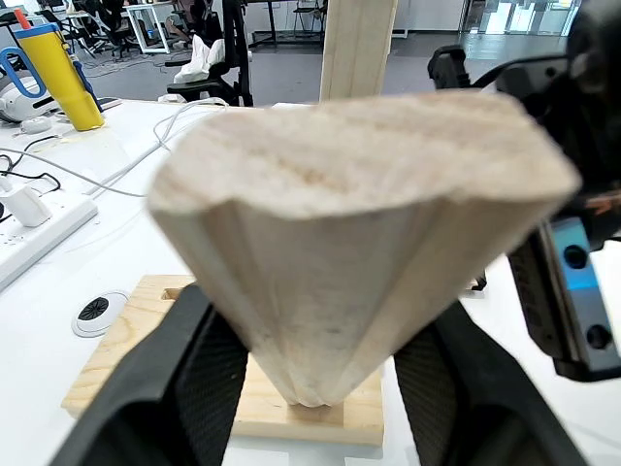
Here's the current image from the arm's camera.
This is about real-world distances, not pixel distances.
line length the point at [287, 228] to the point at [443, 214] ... 0.020 meters
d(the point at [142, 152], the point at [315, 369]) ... 0.650 meters
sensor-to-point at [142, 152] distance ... 0.585 meters
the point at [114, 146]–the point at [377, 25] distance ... 0.682 meters
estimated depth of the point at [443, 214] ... 0.037 meters
